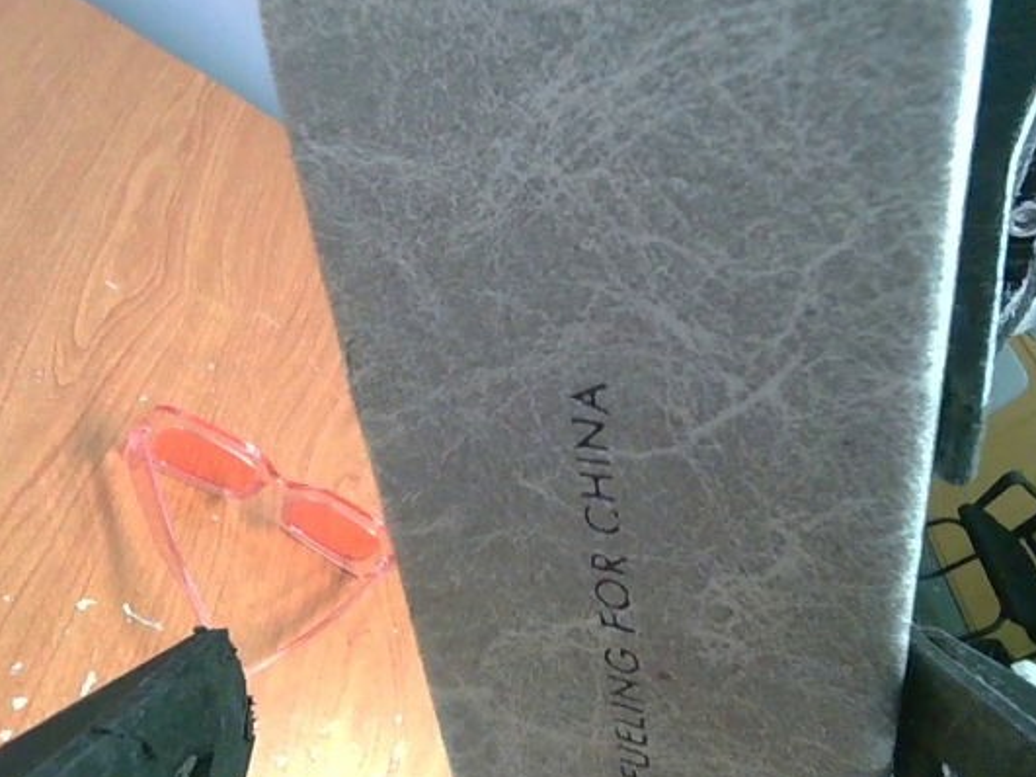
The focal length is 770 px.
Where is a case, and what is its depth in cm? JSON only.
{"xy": [656, 360], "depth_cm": 7.6}
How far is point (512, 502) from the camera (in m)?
0.091
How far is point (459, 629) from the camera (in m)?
0.104
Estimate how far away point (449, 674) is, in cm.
10.9
